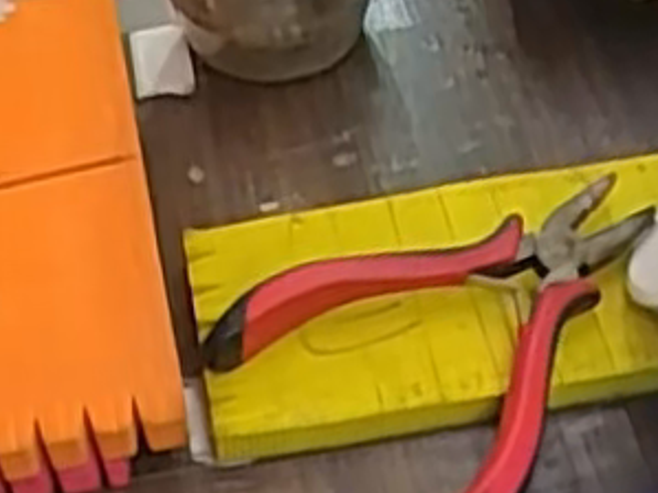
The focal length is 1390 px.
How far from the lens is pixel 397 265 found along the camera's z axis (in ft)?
1.162

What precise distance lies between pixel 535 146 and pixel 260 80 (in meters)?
0.090

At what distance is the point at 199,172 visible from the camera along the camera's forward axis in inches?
16.40

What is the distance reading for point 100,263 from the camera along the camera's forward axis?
372 millimetres

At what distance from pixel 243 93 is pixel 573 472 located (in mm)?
168

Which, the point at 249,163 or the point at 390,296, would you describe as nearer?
the point at 390,296

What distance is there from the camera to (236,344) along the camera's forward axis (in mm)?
344

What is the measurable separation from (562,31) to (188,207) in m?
0.135

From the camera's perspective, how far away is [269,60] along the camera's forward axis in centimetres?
42.9

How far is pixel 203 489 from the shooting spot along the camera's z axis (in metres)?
0.343

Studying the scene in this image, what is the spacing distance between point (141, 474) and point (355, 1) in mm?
167

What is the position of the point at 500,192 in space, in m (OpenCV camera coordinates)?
(0.047, -0.015, 0.387)

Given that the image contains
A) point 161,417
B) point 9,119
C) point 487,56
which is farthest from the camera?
point 487,56

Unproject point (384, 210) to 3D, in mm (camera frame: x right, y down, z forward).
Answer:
(15, -10, 385)

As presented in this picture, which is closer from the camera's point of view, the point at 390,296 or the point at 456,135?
the point at 390,296

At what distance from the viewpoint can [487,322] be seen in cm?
35.5

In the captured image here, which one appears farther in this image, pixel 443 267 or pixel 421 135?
pixel 421 135

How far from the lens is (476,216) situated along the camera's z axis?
387 mm

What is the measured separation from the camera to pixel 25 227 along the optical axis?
0.379 m

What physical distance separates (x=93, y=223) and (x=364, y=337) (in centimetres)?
8.1

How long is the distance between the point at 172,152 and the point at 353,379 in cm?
11.4

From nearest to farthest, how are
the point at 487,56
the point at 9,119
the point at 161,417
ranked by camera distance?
1. the point at 161,417
2. the point at 9,119
3. the point at 487,56

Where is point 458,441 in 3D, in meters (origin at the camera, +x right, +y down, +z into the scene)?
(0.032, 0.047, 0.348)
